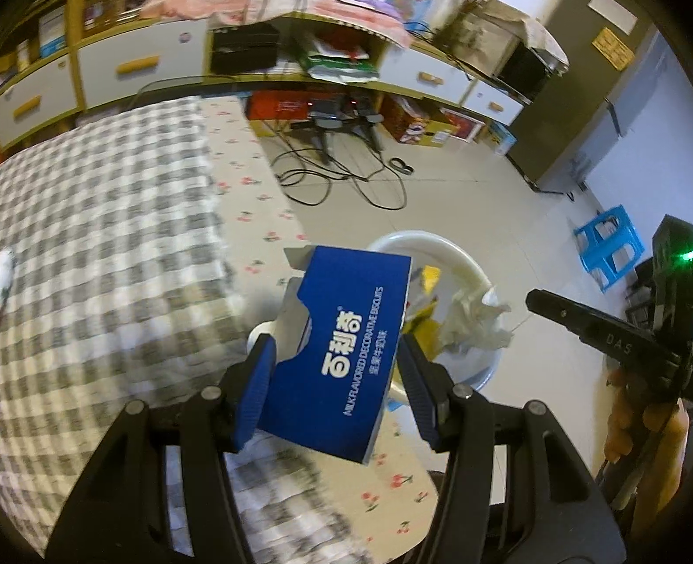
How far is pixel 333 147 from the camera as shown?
2.626 feet

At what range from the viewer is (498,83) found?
851 millimetres

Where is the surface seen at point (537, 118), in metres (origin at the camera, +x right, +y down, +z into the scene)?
(1.157, -0.951, 1.087)

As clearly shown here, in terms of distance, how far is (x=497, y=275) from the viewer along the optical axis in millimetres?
784

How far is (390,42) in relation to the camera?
1.942ft

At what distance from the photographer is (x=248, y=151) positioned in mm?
266

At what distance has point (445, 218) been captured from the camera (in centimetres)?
81.5

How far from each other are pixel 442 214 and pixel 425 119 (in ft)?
1.348

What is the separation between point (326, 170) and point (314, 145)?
12.0cm

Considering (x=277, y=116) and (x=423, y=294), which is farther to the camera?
(x=277, y=116)

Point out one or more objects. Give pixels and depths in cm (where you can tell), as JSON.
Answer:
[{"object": "blue biscuit box", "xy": [342, 357], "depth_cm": 10.7}, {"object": "white bin", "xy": [461, 260], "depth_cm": 29.8}, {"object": "table", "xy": [105, 242], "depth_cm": 16.3}, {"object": "crumpled paper wad", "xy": [474, 321]}]

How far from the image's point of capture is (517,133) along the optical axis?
1250mm

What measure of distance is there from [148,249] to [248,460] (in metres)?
0.177

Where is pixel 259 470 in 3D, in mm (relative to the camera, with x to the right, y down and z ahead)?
(-54, 122, 137)

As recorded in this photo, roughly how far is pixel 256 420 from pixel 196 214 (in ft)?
0.636

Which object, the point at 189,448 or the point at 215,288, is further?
the point at 215,288

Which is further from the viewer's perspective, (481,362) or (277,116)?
(277,116)

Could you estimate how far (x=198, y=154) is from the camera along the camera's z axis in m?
0.235
